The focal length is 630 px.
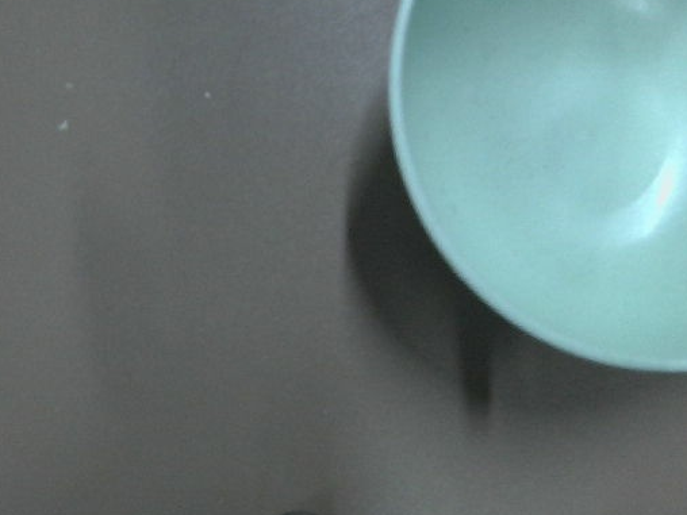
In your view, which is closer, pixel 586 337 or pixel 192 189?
pixel 586 337

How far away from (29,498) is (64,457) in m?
0.017

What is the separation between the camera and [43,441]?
199 millimetres

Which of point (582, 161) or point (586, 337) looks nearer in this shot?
point (586, 337)

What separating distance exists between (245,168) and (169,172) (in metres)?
0.024

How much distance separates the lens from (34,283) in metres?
0.200

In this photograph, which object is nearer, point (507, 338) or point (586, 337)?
point (586, 337)

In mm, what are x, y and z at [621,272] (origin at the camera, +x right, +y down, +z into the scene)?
(83, 4, 188)

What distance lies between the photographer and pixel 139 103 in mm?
201

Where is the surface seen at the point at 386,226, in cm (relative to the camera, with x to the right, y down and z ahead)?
(1.4, -1.0, 20.2)

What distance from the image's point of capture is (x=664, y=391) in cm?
20.4

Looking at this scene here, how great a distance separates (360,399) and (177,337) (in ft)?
0.204

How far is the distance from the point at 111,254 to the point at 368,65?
10.2cm

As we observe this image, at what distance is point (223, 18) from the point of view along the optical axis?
0.201 meters

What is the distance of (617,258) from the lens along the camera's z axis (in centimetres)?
19.1

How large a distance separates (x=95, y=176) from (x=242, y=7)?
72 millimetres

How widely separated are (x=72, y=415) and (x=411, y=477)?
111 mm

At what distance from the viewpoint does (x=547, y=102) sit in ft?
0.641

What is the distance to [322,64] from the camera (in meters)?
0.201

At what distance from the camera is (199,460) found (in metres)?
0.200

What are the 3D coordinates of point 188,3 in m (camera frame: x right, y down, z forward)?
(-0.050, -0.081, 0.201)
